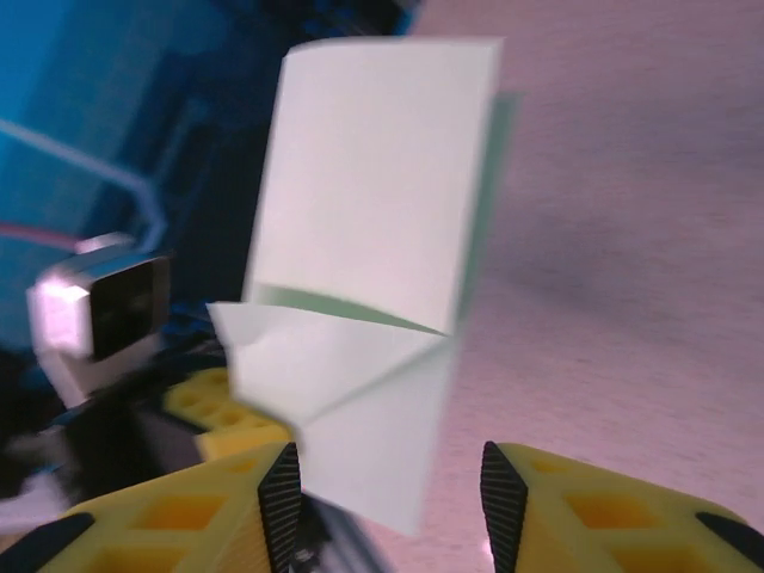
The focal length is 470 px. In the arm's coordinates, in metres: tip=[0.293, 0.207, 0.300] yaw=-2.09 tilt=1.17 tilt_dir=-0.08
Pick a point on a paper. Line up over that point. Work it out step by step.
Paper: at (382, 203)
Spot straight below the gripper: (744, 524)
Error right in the image ≈ -0.023 m
Error up in the image ≈ 0.094 m
Image right, in the arm's axes = (cos(yaw), sin(yaw)) = (cos(-2.09), sin(-2.09)) = (-0.496, -0.868)
Image up, in the arm's axes = (-sin(yaw), cos(yaw)) = (0.868, -0.496)
Move = error right × image right + error up × image up = -0.023 × (-0.496, -0.868) + 0.094 × (0.868, -0.496) = (0.093, -0.027) m
Target = tip + move = (0.293, 0.207) + (0.093, -0.027) = (0.386, 0.180) m
Length of the move = √(0.093² + (-0.027)²) = 0.097 m
Lined up before the move (within 0.02 m)? 0.097 ≥ 0.02, so no
